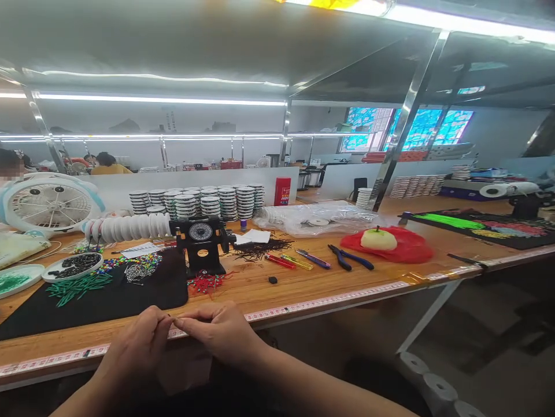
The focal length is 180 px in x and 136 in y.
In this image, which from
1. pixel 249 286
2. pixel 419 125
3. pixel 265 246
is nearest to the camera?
pixel 249 286

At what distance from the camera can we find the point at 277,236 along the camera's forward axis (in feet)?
2.088

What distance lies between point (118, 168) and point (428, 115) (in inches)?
192.55

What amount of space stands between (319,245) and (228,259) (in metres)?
0.276

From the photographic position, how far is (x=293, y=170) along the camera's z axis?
92.5 centimetres

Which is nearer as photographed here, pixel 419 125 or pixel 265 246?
pixel 265 246

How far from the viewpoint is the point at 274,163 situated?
1.366 metres

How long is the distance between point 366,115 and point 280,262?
5.307m

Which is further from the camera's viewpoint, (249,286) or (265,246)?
(265,246)

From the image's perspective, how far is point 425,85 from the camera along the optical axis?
59.1cm

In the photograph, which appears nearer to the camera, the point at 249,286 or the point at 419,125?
the point at 249,286

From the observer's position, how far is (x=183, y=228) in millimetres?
370

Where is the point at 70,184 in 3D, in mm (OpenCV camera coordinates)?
(-669, -103, 427)

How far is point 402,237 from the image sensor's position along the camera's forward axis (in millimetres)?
646

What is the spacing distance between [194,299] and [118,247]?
1.137 ft

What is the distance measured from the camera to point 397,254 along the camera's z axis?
57.6cm

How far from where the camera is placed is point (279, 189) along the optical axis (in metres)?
0.880

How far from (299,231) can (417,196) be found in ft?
3.736

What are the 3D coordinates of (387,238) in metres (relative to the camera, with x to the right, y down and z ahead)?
(0.272, 0.104, 0.585)

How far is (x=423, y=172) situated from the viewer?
1.379 meters

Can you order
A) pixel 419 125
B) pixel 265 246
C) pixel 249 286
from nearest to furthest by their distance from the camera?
pixel 249 286 → pixel 265 246 → pixel 419 125

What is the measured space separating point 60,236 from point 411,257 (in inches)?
40.81

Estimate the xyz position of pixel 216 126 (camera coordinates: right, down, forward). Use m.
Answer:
(-0.919, -1.676, 2.616)
